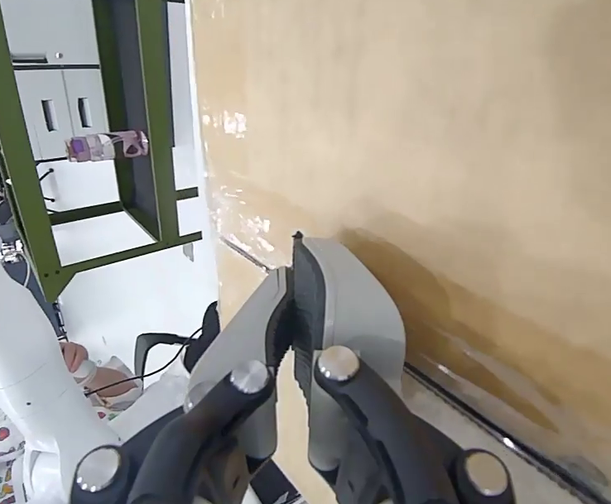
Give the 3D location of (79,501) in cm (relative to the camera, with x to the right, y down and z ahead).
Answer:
(-3.7, 4.1, 6.1)

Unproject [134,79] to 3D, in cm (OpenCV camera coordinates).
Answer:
(-43.5, -43.2, 98.9)

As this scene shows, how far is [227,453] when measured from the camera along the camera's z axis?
0.073m

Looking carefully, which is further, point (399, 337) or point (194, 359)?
point (194, 359)

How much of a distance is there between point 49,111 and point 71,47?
0.835 ft

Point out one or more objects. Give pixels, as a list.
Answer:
- taped cardboard [539,94]

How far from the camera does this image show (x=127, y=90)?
1078mm

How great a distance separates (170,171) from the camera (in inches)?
40.87

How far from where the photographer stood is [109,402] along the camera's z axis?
2.523ft

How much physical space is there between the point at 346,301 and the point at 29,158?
918 mm

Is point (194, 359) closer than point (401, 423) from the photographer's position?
No

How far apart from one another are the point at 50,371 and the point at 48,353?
0.071 feet

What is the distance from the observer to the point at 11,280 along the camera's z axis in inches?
16.36

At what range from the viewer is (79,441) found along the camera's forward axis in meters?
0.461

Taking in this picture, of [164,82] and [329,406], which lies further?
[164,82]

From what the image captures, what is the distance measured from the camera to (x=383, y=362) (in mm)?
99

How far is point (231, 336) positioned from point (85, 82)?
5.479 ft

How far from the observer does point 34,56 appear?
1.278 m
